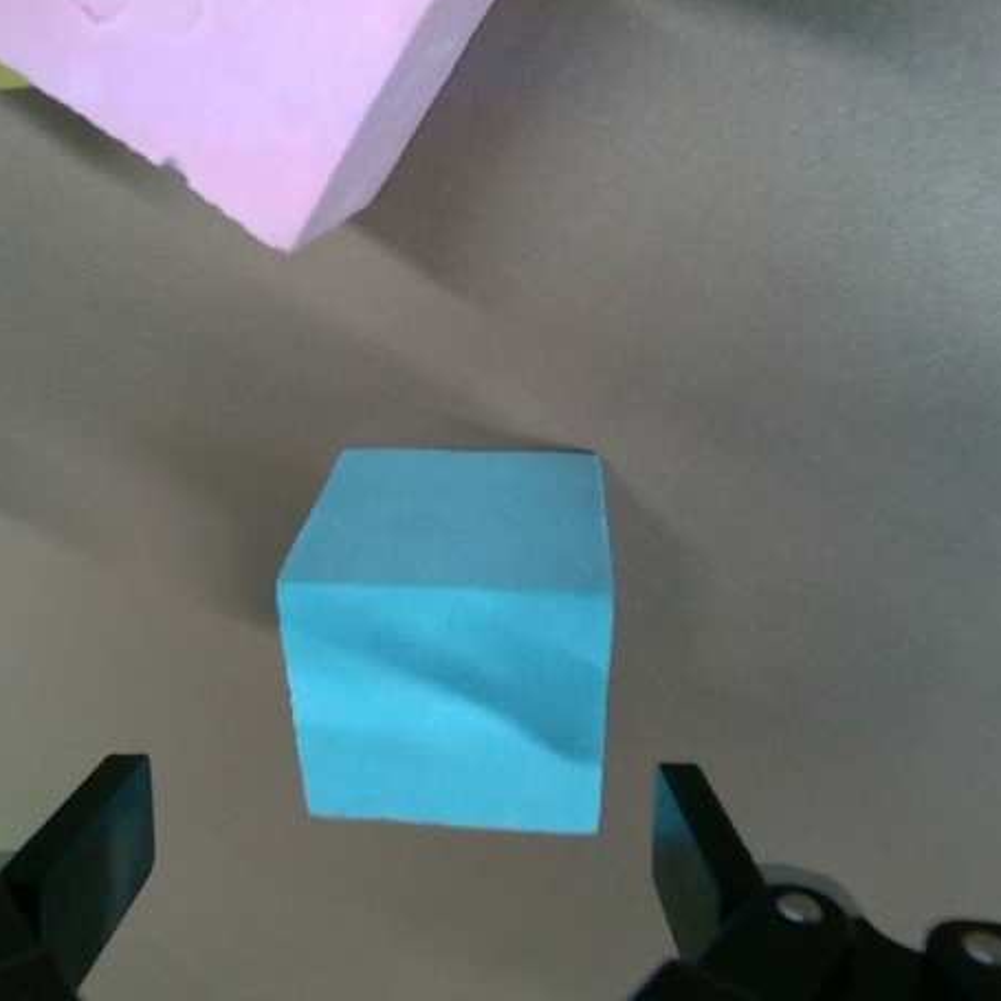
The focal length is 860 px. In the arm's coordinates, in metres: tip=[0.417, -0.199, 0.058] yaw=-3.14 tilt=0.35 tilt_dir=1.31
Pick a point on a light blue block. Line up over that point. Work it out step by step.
Light blue block: at (452, 639)
Spot straight below the gripper: (409, 779)
Gap right in the picture ≈ 0.009 m
Gap up in the picture ≈ 0.034 m
Picture right, in the arm's axes = (cos(yaw), sin(yaw)) = (cos(-3.14), sin(-3.14)) = (-1.000, -0.002)
Picture up, in the arm's axes = (-sin(yaw), cos(yaw)) = (0.002, -1.000)
Move = gap right × picture right + gap up × picture up = 0.009 × (-1.000, -0.002) + 0.034 × (0.002, -1.000) = (-0.009, -0.034) m
Target = tip + move = (0.417, -0.199) + (-0.009, -0.034) = (0.408, -0.233) m
Distance to move = √((-0.009)² + (-0.034)²) = 0.035 m
Lined up already (within 0.02 m)? 0.035 ≥ 0.02, so no
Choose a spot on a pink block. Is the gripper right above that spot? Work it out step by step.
Pink block: at (221, 69)
Spot straight below the gripper: (409, 779)
Gap right in the picture ≈ -0.021 m
Gap up in the picture ≈ 0.128 m
Picture right, in the arm's axes = (cos(yaw), sin(yaw)) = (cos(-3.14), sin(-3.14)) = (-1.000, -0.002)
Picture up, in the arm's axes = (-sin(yaw), cos(yaw)) = (0.002, -1.000)
Move = gap right × picture right + gap up × picture up = -0.021 × (-1.000, -0.002) + 0.128 × (0.002, -1.000) = (0.021, -0.128) m
Target = tip + move = (0.417, -0.199) + (0.021, -0.128) = (0.438, -0.327) m
Distance to move = √(0.021² + (-0.128)²) = 0.130 m
Lined up (within 0.02 m)? 0.130 ≥ 0.02, so no
